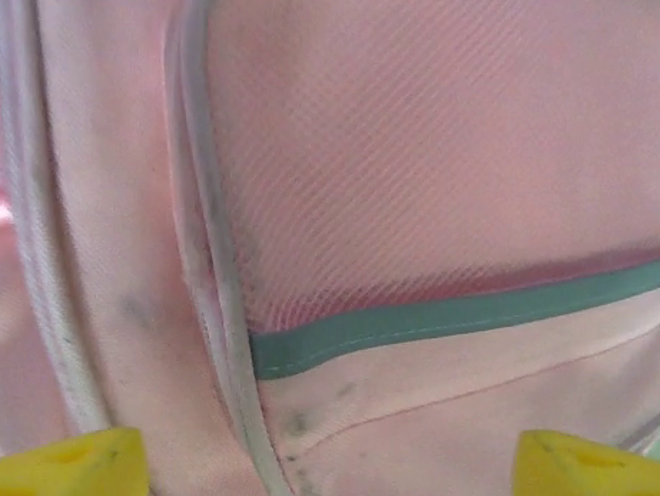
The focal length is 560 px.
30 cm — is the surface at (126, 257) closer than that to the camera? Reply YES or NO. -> YES
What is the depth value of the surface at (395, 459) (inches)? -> 5.5 in
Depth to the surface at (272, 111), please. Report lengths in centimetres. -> 11.7 cm
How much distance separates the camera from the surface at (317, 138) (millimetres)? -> 122 mm
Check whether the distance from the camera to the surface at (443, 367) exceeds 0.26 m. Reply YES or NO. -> NO
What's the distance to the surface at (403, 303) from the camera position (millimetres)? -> 133 mm
